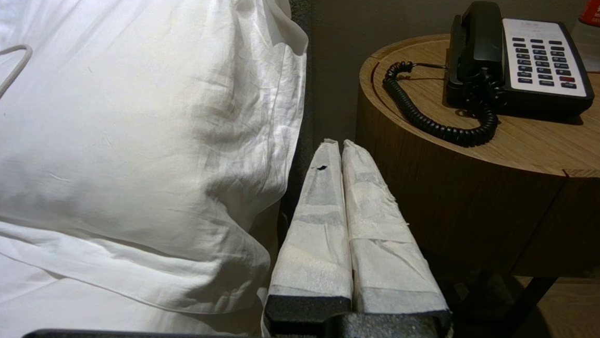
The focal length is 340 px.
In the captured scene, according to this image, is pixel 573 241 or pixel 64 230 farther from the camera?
pixel 573 241

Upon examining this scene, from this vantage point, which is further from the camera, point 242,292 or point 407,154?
point 407,154

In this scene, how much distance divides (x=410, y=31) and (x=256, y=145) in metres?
0.499

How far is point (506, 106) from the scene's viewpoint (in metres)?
0.393

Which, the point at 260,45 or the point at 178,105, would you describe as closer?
the point at 178,105

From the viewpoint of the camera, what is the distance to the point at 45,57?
340mm

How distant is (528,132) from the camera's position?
370 millimetres

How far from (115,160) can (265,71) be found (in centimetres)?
22.1

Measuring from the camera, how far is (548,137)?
359 millimetres

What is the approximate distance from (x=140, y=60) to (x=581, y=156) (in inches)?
17.60

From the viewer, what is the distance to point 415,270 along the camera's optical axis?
76mm

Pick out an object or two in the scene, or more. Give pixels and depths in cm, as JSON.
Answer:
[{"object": "black phone handset", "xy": [478, 38], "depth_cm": 40.1}, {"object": "white pillow", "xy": [130, 133], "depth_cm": 28.2}, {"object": "round wooden bedside table", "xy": [547, 148], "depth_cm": 34.4}]

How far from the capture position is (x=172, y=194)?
0.269 meters

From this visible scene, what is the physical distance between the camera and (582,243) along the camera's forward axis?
1.155ft

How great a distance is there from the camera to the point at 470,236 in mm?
384

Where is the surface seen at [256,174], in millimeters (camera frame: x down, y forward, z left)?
(6, 342, 43)

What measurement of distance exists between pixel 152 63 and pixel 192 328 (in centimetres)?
24.2

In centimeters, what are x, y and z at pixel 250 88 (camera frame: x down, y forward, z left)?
(-9.5, 40.2, 5.7)
